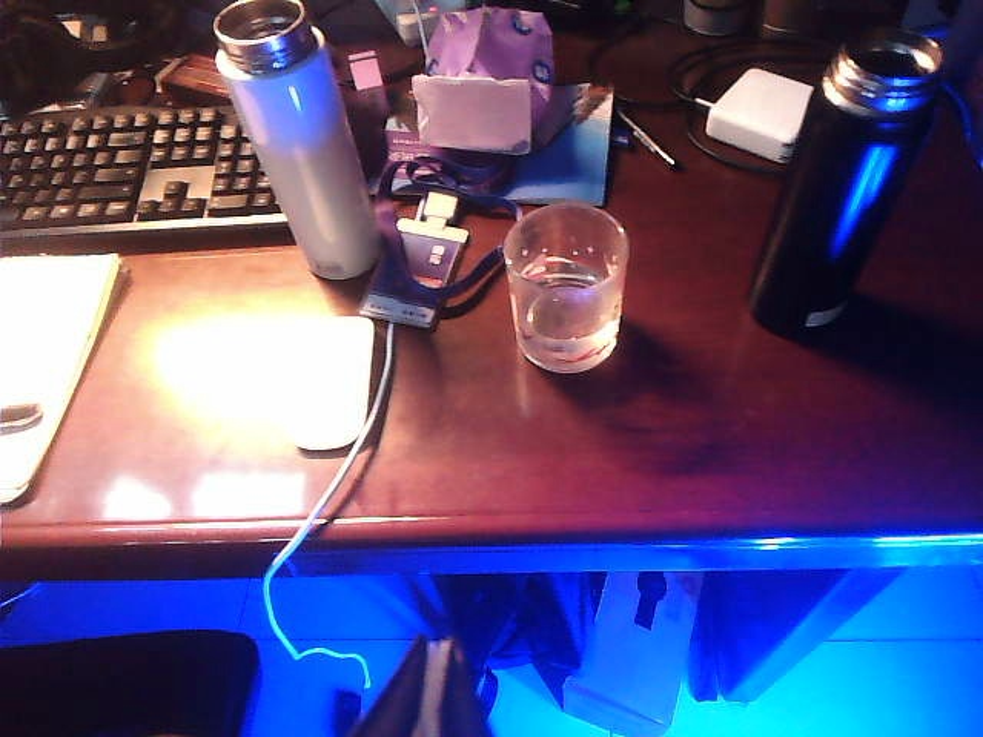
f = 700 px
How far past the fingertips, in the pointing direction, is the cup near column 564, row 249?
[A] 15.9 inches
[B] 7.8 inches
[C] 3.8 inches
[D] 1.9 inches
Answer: A
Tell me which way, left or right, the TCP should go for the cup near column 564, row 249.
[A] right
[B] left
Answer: A
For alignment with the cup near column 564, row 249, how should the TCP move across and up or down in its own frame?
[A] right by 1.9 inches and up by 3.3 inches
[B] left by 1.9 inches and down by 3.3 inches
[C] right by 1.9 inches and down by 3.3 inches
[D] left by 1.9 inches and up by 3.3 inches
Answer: C
